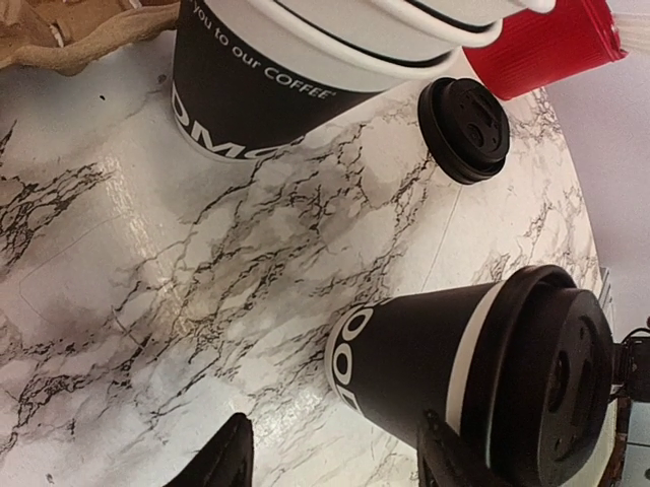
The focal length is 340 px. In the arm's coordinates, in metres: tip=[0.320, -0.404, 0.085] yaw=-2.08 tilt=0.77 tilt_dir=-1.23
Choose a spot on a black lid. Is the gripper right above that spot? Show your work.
Black lid: at (463, 121)
Where the gripper would land: (251, 377)
Offset right in the image ≈ 0.143 m
Offset up in the image ≈ 0.160 m
Image right, in the arm's axes = (cos(yaw), sin(yaw)) = (cos(-2.08), sin(-2.08)) = (-0.487, -0.873)
Image up, in the arm's axes = (-sin(yaw), cos(yaw)) = (0.873, -0.487)
Move = offset right · image right + offset up · image up = 0.143 · (-0.487, -0.873) + 0.160 · (0.873, -0.487) = (0.070, -0.203) m
Target = tip + move = (0.320, -0.404) + (0.070, -0.203) = (0.390, -0.607) m
Distance to move = √(0.070² + (-0.203)²) = 0.215 m
Lined up (within 0.02 m)? 0.215 ≥ 0.02, so no
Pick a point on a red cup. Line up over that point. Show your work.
Red cup: at (540, 50)
Where the gripper would land: (251, 377)
Offset right in the image ≈ 0.228 m
Offset up in the image ≈ 0.250 m
Image right, in the arm's axes = (cos(yaw), sin(yaw)) = (cos(-2.08), sin(-2.08)) = (-0.487, -0.873)
Image up, in the arm's axes = (-sin(yaw), cos(yaw)) = (0.873, -0.487)
Move = offset right · image right + offset up · image up = 0.228 · (-0.487, -0.873) + 0.250 · (0.873, -0.487) = (0.107, -0.321) m
Target = tip + move = (0.320, -0.404) + (0.107, -0.321) = (0.427, -0.725) m
Distance to move = √(0.107² + (-0.321)²) = 0.338 m
Lined up already (within 0.02 m)? 0.338 ≥ 0.02, so no
